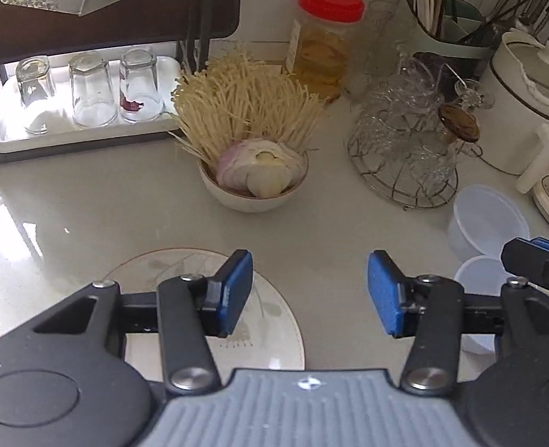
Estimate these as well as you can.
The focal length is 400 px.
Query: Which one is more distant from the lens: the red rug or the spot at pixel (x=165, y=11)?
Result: Red rug not visible.
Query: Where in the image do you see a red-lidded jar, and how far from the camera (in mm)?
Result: (x=328, y=44), 500 mm
